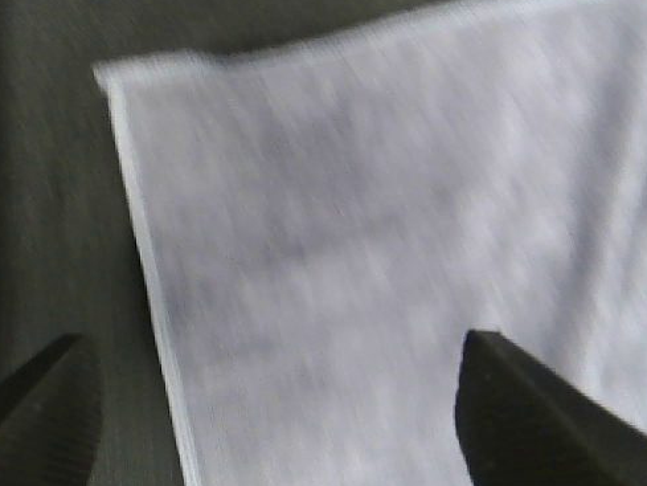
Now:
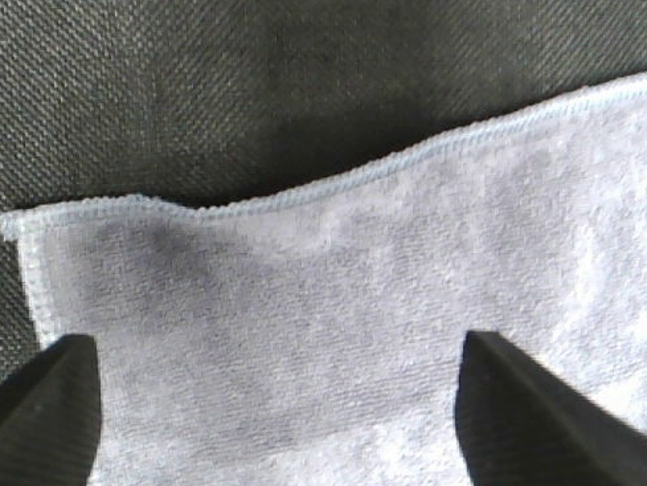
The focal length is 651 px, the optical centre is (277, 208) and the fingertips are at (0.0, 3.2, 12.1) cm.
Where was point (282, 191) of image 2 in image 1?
[292, 49]
